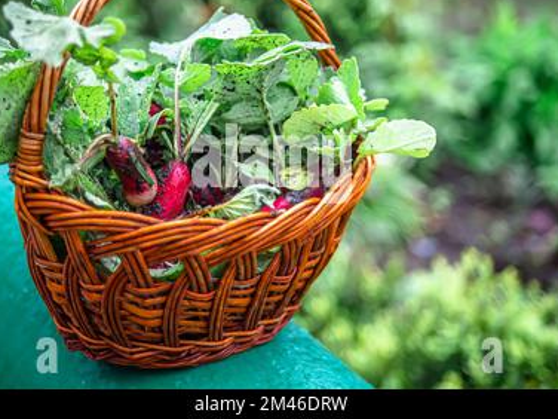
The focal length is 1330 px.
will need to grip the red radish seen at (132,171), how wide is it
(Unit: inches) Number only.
1.0

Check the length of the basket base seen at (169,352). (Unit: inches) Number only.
6.3

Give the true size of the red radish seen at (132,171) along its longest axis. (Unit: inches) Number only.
2.2

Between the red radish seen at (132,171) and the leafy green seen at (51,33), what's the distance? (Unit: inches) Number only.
5.9

